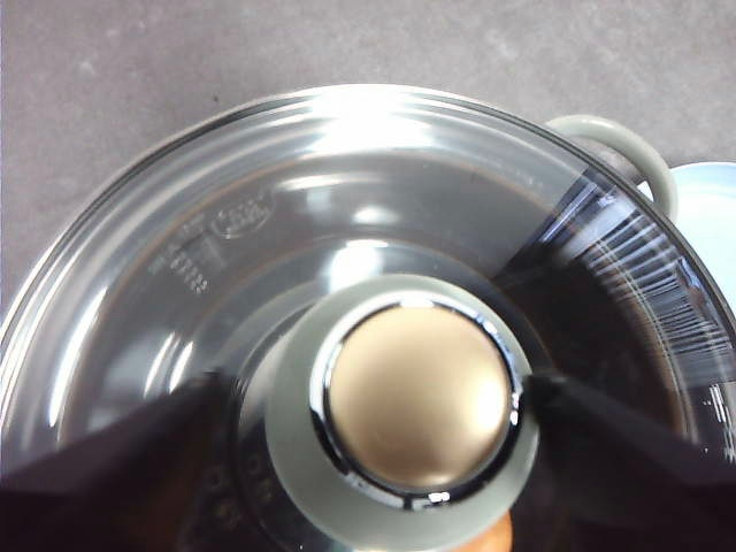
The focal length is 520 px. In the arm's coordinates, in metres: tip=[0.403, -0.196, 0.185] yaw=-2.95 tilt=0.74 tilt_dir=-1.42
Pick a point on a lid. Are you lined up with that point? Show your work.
Lid: pixel (303, 196)
Going straight down, the gripper lands at: (376, 382)
Error right in the picture ≈ -0.027 m
Error up in the picture ≈ 0.084 m
Picture right, in the arm's axes = (cos(yaw), sin(yaw)) = (cos(-2.95), sin(-2.95)) = (-0.982, -0.190)
Picture up, in the arm's axes = (-sin(yaw), cos(yaw)) = (0.190, -0.982)
Move = error right × picture right + error up × picture up = -0.027 × (-0.982, -0.190) + 0.084 × (0.190, -0.982) = (0.042, -0.077) m
New position = tip + move = (0.403, -0.196) + (0.042, -0.077) = (0.445, -0.273) m
Distance to move = √(0.042² + (-0.077)²) = 0.088 m
Lined up (within 0.02 m)? 0.088 ≥ 0.02, so no
